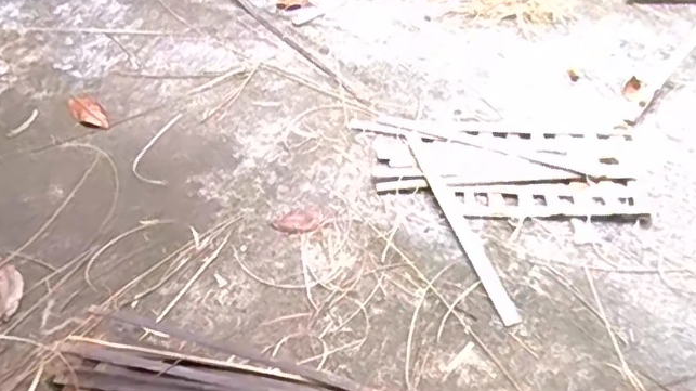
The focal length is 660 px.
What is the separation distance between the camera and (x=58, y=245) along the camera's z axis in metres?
1.043

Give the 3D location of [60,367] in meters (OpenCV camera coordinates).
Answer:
(-0.387, 0.231, 0.887)

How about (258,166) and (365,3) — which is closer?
(258,166)

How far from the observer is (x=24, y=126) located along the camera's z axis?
1.225m

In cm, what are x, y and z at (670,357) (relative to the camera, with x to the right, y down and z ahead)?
(45.3, 22.8, 92.6)

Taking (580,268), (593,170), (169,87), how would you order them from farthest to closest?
1. (169,87)
2. (593,170)
3. (580,268)

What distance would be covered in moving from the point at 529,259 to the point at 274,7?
0.821m

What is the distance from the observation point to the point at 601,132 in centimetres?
121.0

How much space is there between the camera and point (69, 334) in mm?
921

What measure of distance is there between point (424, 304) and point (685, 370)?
0.369 metres

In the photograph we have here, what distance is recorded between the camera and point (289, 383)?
85.5 cm

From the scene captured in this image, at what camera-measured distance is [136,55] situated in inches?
54.14

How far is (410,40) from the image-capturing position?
4.705ft

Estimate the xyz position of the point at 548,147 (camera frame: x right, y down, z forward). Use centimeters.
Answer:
(36.0, -8.6, 118.7)

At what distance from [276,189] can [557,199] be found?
0.480 meters

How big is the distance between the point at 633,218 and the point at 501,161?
0.781 feet

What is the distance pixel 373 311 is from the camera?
97.6 centimetres

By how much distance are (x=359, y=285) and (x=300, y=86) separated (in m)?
0.496

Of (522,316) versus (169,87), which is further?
(169,87)

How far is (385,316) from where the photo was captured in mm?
972

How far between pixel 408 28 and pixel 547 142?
1.456 ft

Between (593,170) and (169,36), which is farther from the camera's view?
(169,36)

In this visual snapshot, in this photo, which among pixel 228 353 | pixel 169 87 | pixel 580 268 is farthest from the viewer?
pixel 169 87
